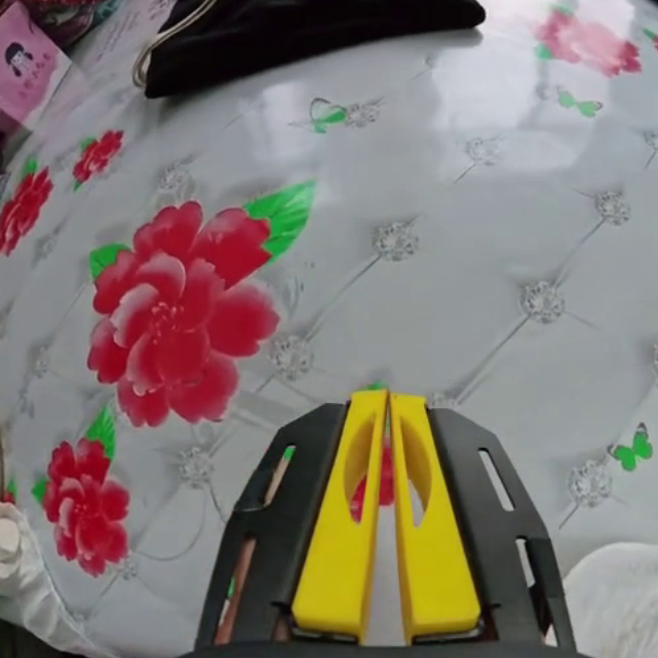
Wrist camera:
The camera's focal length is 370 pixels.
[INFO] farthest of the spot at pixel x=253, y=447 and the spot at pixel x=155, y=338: the spot at pixel x=155, y=338
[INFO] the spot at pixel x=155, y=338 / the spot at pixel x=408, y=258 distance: 0.191 meters
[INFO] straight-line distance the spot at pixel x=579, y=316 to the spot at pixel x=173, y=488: 0.299 meters
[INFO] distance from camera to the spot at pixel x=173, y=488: 0.236 meters
